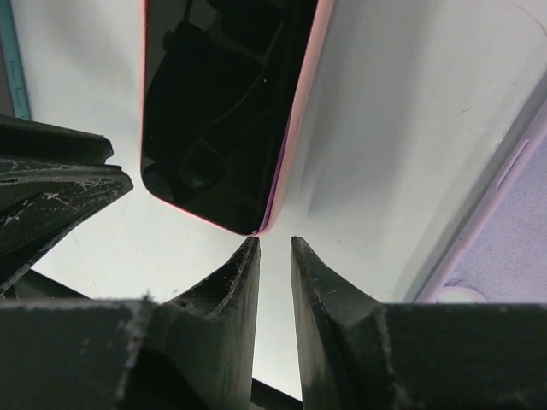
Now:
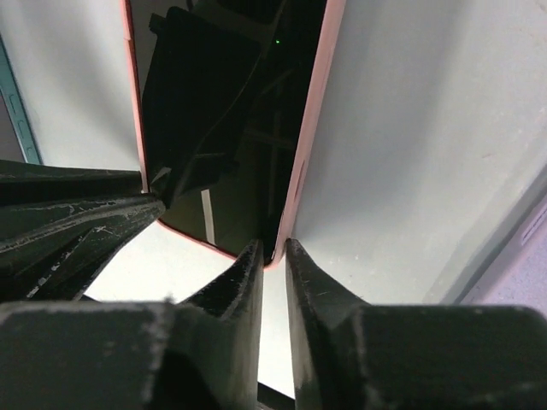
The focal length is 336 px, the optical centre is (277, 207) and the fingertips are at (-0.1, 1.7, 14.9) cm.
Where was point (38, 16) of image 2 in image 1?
out of view
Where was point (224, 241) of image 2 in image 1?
[216, 214]
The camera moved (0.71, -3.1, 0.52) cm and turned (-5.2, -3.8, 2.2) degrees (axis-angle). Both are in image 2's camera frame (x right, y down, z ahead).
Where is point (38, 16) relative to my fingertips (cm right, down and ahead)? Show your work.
In image 1: out of view, so can't triangulate
Estimated depth: about 15.1 cm
Right of the camera: about -10.9 cm
Down from the camera: about -8.7 cm
From the fingertips = (right, down, depth) - fingertips = (-10.9, -8.7, 15.1) - (-0.1, 1.7, 14.9) = (-10.8, -10.4, 0.2) cm
Between the fingers? no
